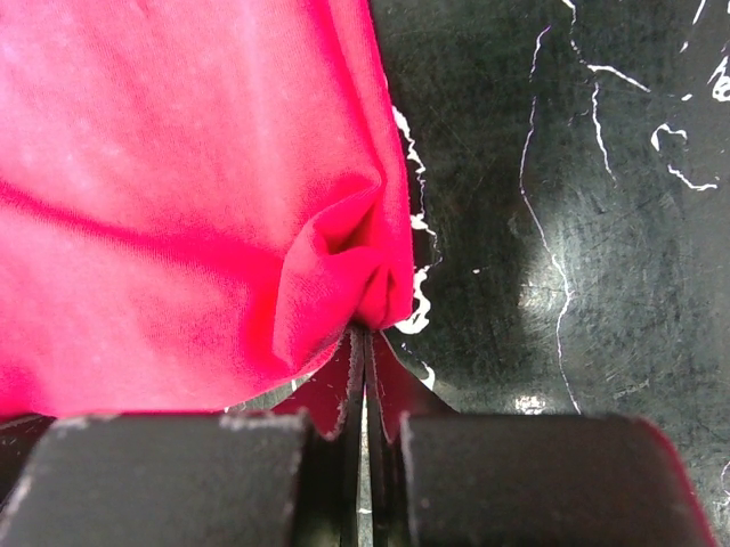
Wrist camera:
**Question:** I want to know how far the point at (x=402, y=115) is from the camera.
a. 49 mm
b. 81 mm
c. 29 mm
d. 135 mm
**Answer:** d

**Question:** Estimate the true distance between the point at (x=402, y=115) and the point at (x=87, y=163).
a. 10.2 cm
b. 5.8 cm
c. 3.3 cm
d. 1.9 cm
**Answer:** a

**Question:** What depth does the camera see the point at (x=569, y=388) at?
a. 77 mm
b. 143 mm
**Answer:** b

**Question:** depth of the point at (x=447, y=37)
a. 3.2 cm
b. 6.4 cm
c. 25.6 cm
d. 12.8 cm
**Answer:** d

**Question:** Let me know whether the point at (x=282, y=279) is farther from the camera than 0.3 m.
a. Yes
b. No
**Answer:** b

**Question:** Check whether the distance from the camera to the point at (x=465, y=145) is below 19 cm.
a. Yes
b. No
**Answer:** a

